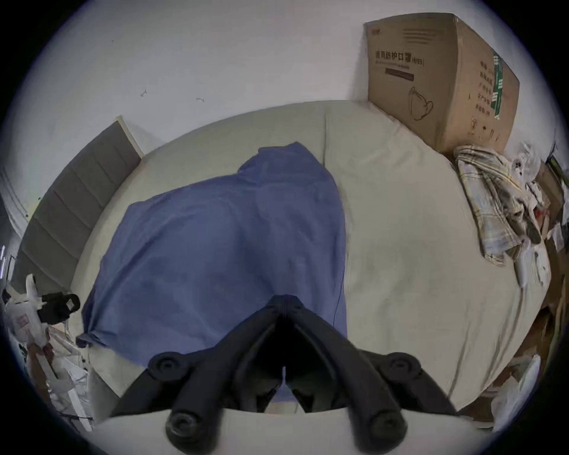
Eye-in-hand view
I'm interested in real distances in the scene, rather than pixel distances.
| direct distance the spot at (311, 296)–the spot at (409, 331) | 13.9 cm |
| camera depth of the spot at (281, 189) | 30.3 cm |
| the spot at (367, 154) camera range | 35.6 cm |
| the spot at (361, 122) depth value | 47.9 cm |
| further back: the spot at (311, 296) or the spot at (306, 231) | the spot at (306, 231) |
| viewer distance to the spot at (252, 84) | 64.7 cm |
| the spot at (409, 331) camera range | 14.4 cm |
